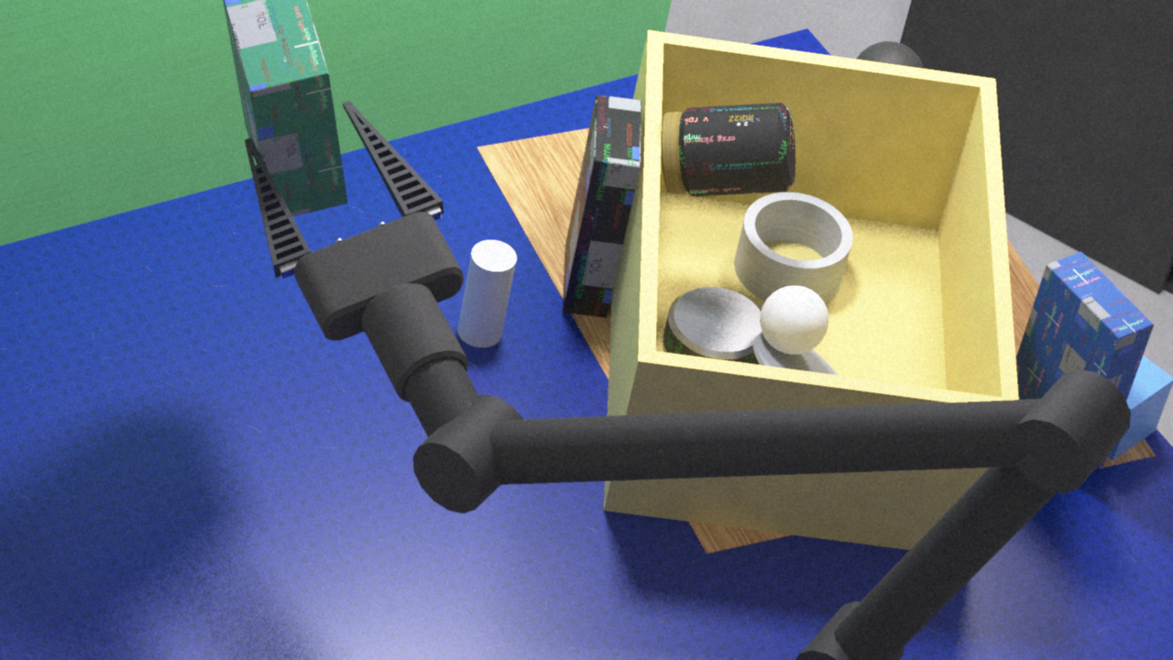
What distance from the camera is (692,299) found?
10.445 ft

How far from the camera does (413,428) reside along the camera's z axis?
10.107ft

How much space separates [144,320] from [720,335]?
18.72 inches

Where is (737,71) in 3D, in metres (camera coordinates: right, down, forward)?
(0.128, -0.219, 3.230)

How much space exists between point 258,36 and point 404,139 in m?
0.53

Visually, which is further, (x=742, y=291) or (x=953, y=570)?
(x=742, y=291)

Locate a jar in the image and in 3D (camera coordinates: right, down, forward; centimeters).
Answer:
(729, 149), at (11.6, -14.7, 309.9)

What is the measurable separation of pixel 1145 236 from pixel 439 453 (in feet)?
7.21

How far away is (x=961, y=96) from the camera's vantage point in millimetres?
3241

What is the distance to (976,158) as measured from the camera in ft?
10.53

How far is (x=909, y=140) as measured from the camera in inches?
129.02

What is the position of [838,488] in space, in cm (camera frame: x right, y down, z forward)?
(20.0, 12.5, 302.1)

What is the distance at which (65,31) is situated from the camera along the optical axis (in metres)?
3.35

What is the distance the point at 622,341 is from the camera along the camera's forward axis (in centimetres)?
307.7

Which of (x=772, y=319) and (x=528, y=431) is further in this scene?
(x=772, y=319)

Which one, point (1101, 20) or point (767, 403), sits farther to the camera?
point (1101, 20)

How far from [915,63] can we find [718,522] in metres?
0.57

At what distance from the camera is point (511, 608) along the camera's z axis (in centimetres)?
295.8
